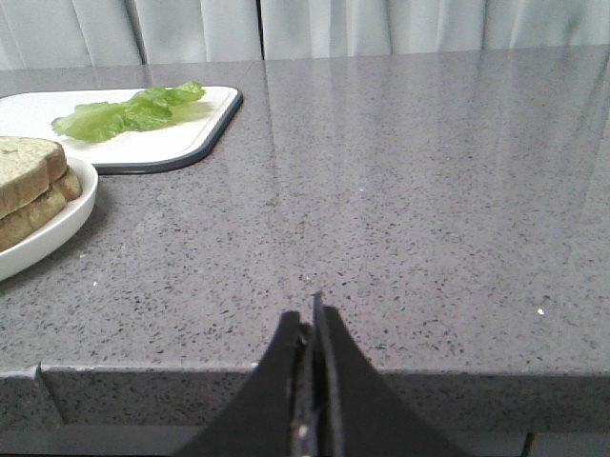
Only counting the approach direction, the plate near (60, 228) is forward of the fingertip plane by 15.7 cm.
Relative to my fingers, the plate near (60, 228) is on my left.
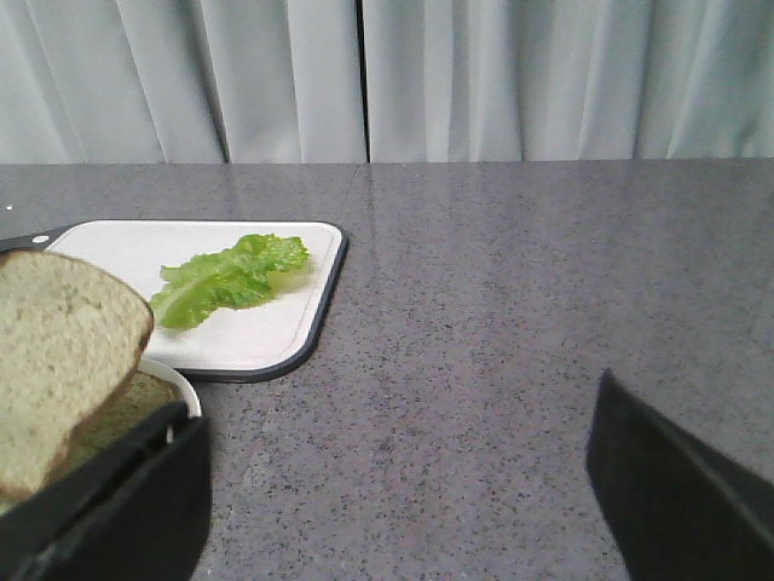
Only counting the approach direction, the lettuce near (226, 279) is forward of the fingertip plane by 38.9 cm.
Relative to my fingers, the bread near (76, 327) is on my left.
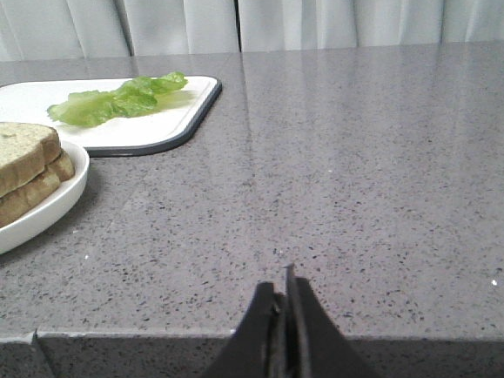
Only counting the approach direction, the plate near (53, 208) is forward of the fingertip plane by 15.6 cm.
Relative to my fingers, the plate near (53, 208) is on my left.
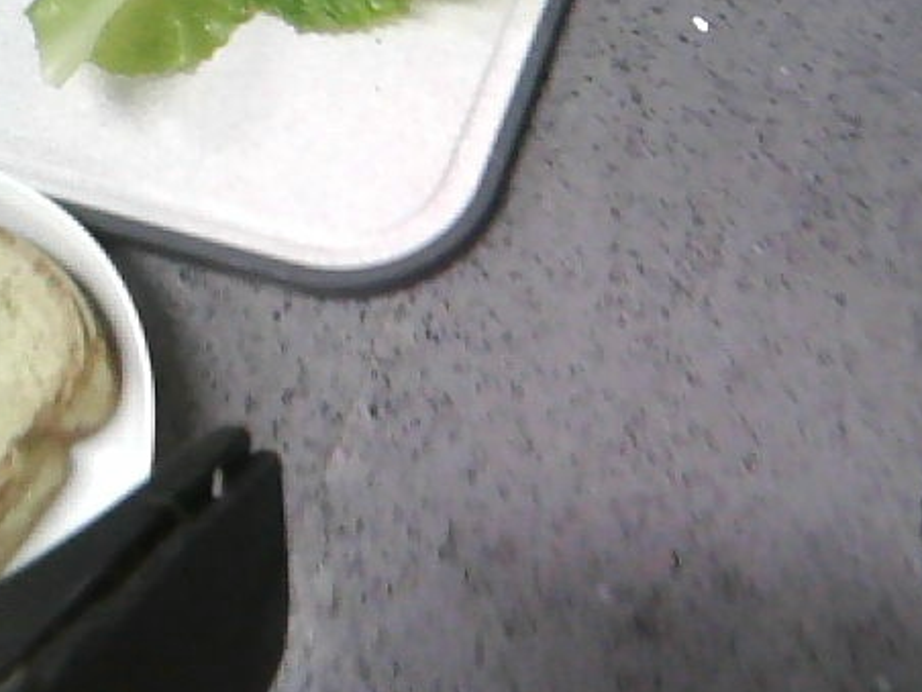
Only counting the approach direction, the bread near (27, 382) is forward of the fingertip plane by 10.3 cm.
Relative to my fingers, the bread near (27, 382) is on my left.
